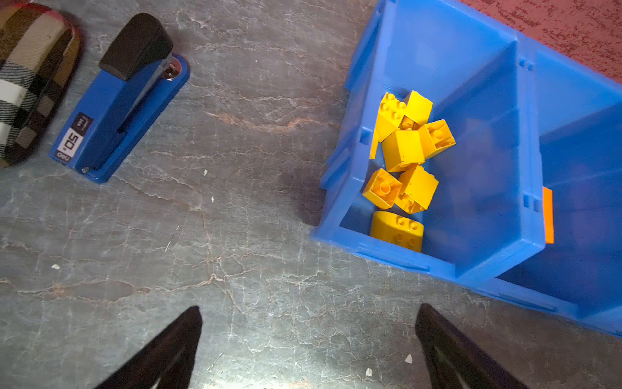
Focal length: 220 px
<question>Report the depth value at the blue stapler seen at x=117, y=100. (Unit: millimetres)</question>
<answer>roughly 192 millimetres</answer>
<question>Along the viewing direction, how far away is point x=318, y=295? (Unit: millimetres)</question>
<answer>roughly 232 millimetres</answer>
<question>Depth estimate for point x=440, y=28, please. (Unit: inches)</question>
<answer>roughly 8.9 inches</answer>
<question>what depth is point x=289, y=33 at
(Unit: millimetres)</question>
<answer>roughly 301 millimetres</answer>
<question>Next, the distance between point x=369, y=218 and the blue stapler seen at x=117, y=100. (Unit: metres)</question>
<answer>roughly 0.270 metres</answer>
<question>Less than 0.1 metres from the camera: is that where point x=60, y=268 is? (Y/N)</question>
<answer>N</answer>
